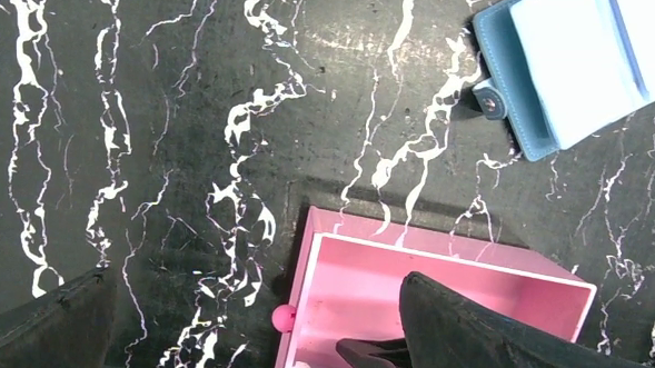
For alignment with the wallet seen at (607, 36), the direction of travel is right.
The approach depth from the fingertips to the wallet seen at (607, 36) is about 20 centimeters.
